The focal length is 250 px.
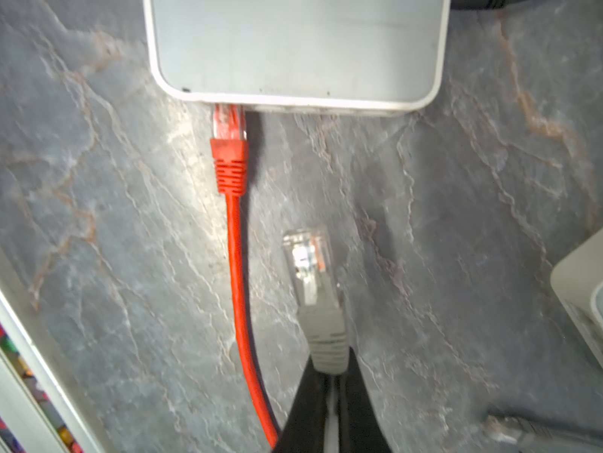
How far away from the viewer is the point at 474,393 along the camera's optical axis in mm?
150

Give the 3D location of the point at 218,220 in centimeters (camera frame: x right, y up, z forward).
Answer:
(-3.9, 0.3, 12.8)

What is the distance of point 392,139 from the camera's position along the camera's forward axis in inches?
4.50

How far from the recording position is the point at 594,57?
0.329 feet

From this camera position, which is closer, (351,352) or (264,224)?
(351,352)

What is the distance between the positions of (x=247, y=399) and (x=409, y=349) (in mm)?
98

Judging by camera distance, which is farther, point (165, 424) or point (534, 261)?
point (165, 424)

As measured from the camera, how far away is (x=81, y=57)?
0.370ft

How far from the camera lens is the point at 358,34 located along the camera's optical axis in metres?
0.09

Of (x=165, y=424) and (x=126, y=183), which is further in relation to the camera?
(x=165, y=424)

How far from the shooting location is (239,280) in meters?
0.13

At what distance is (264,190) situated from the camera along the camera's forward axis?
0.12m

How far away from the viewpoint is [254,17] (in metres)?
0.09

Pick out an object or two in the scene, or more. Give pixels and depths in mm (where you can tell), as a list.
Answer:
- grey plug (307,266)
- grey marbled desk (472,196): 119 mm
- red cable (233,164)

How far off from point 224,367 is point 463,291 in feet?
0.46

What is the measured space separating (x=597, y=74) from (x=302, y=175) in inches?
5.76

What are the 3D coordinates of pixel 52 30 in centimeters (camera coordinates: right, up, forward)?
(-9.8, 7.4, 11.1)

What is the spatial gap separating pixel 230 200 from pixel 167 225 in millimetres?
36
